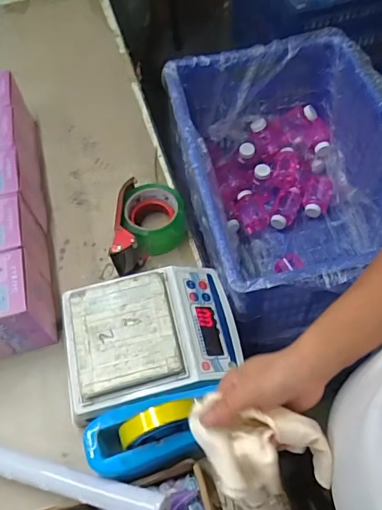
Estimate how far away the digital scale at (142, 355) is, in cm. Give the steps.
Edge pixels: (68, 361), (234, 318)
Actual span ≈ 23.1 cm
Apparent span = √((234 − 68)² + (361 − 318)²) = 171 px
Focal length ≈ 450 px
Distance = focal length × actual span ÷ apparent span = 450 × 23.1 ÷ 171 = 60.8 cm
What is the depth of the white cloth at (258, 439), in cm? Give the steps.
Edge pixels: (195, 440), (328, 441)
Actual span ≈ 12.5 cm
Apparent span = √((328 − 195)² + (441 − 440)²) = 133 px
Distance = focal length × actual span ÷ apparent span = 450 × 12.5 ÷ 133 = 42.3 cm
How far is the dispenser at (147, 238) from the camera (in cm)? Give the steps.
Edge pixels: (132, 177), (132, 273)
Actual span ≈ 15.1 cm
Apparent span = 273 − 177 = 96 px
Distance = focal length × actual span ÷ apparent span = 450 × 15.1 ÷ 96 = 70.8 cm
